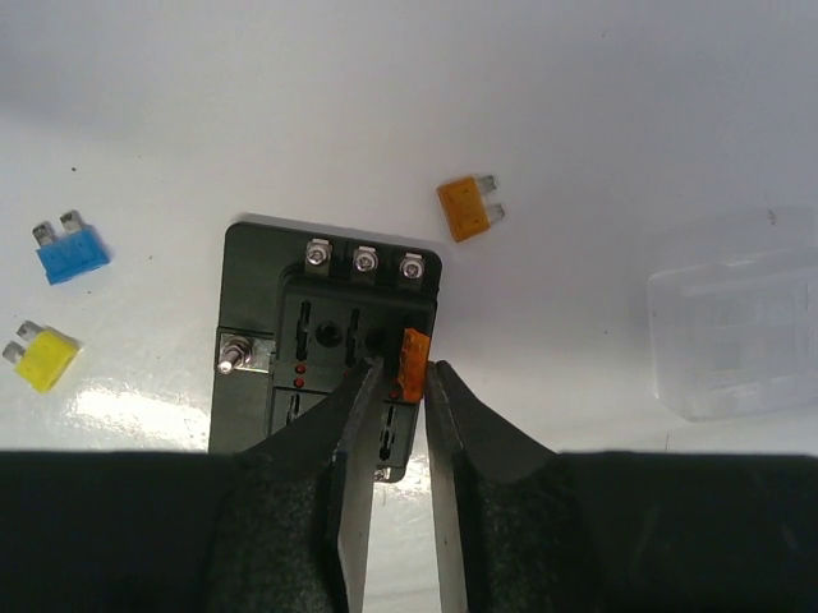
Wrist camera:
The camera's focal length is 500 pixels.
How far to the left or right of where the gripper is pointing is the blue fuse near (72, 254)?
Close to 10.4 centimetres left.
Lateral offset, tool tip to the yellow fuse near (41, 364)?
11.9 centimetres left, approximately.
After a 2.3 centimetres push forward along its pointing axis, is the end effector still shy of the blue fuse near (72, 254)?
yes
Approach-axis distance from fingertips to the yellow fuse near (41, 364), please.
Close to 1.1 centimetres.
